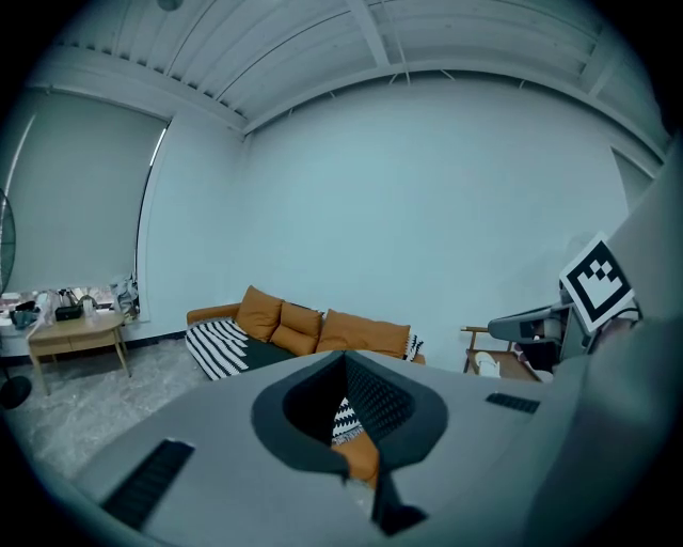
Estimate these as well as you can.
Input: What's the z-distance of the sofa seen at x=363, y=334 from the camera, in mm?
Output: 863 millimeters
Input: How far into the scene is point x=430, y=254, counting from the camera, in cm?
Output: 86.6 centimeters
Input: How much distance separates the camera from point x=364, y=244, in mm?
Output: 1036 millimeters
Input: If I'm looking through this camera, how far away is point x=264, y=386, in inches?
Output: 2.4 inches
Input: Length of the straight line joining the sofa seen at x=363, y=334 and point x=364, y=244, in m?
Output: 0.564 meters
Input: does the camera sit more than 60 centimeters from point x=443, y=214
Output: yes
